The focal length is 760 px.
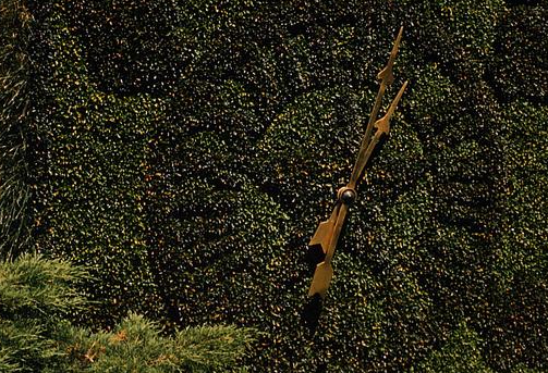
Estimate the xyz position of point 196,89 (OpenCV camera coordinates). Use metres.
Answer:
(-0.54, -0.68, 5.25)

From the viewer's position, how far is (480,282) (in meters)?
5.93

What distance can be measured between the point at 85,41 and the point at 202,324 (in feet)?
6.98

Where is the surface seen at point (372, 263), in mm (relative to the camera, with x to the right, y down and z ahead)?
(713, 563, 5631)

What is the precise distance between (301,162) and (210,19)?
3.95 ft

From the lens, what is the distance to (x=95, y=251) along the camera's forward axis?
5193 millimetres

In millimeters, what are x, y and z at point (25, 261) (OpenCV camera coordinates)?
(-1551, 471, 4680)

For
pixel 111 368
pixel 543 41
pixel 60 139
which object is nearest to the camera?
pixel 111 368

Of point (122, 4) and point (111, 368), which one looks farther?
point (122, 4)

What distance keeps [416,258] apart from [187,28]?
238 cm

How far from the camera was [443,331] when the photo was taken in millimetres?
5835

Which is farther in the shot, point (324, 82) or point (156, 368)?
point (324, 82)

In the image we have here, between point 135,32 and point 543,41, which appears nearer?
point 135,32

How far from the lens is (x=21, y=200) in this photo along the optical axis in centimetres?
533

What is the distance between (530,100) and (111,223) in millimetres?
3390

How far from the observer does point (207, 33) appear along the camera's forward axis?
5.28m

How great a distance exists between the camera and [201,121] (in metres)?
5.25

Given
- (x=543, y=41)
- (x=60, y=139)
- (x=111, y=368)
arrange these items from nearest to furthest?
(x=111, y=368)
(x=60, y=139)
(x=543, y=41)

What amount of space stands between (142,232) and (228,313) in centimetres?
83

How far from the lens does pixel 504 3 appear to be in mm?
5981

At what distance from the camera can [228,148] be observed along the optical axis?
17.4 ft

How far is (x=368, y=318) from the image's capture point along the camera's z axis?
562 cm

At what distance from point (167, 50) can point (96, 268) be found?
62.3 inches
